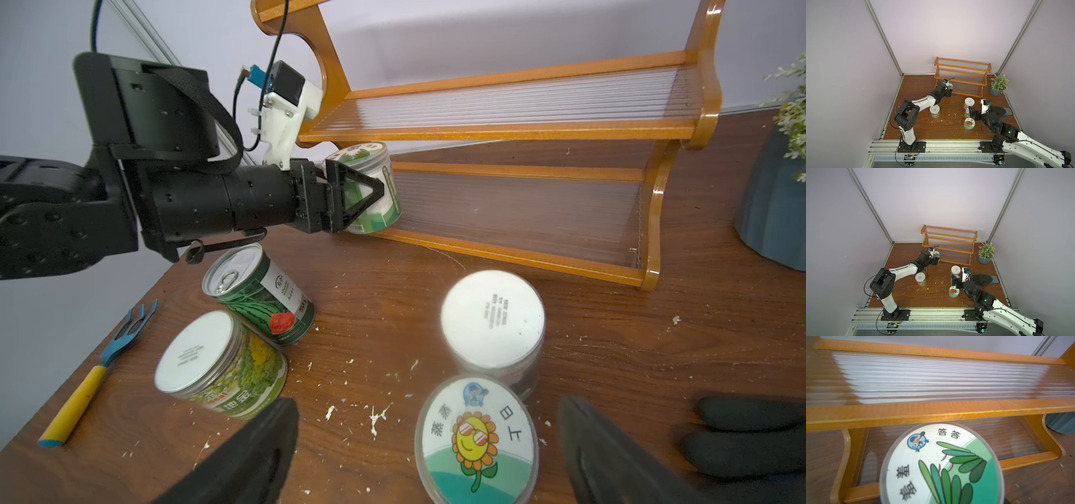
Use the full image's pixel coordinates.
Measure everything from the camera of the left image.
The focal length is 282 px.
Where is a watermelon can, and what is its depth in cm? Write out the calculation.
Location: (261, 297)
Opposite edges: (220, 256), (300, 337)
Span in pixels = sqrt((300 - 220)^2 + (337 - 256)^2) = 114 px
True span: about 14.0 cm
Depth = focal length * true span / span in pixels = 282 * 14.0 / 114 = 34.6 cm
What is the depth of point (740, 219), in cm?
31.8
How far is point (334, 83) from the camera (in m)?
0.467
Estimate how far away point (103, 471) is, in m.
0.346
